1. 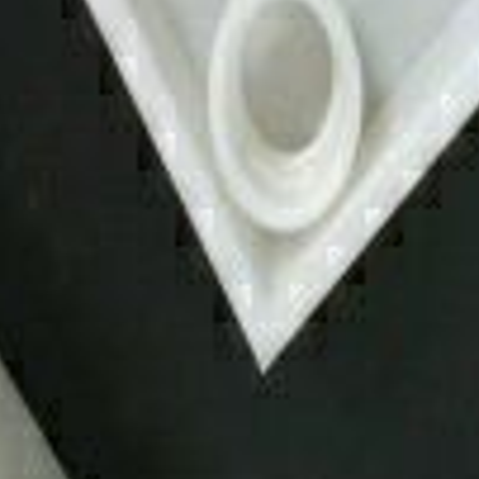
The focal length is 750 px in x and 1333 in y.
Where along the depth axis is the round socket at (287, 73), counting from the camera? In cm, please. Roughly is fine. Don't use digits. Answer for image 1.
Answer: Nineteen centimetres.
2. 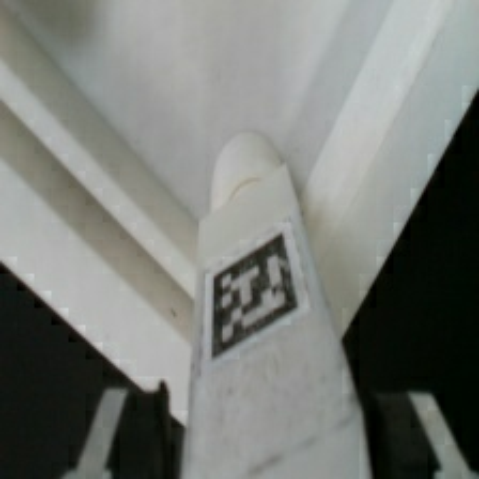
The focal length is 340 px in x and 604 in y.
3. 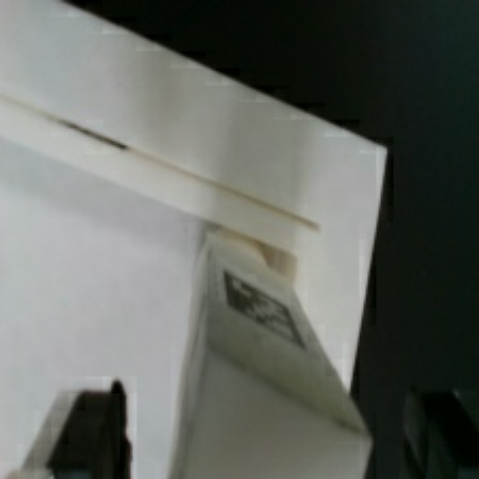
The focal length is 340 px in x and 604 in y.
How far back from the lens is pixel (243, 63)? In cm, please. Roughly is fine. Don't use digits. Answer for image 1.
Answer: Nineteen centimetres.
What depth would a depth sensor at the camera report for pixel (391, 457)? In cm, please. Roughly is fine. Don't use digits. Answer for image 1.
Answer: Twenty-one centimetres.
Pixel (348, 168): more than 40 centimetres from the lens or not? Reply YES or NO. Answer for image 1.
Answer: NO.
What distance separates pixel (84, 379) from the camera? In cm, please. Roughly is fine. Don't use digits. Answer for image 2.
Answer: Seventeen centimetres.
